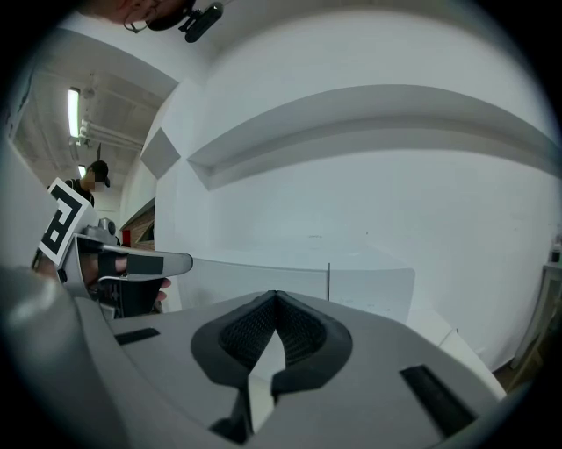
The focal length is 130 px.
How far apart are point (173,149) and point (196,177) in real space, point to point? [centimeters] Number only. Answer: 20.1
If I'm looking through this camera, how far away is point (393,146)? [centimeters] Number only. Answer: 34.8
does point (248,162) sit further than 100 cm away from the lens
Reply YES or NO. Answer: NO
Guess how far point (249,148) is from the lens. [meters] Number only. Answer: 0.595
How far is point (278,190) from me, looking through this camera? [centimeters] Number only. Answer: 52.6
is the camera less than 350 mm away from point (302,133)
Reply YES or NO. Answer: NO
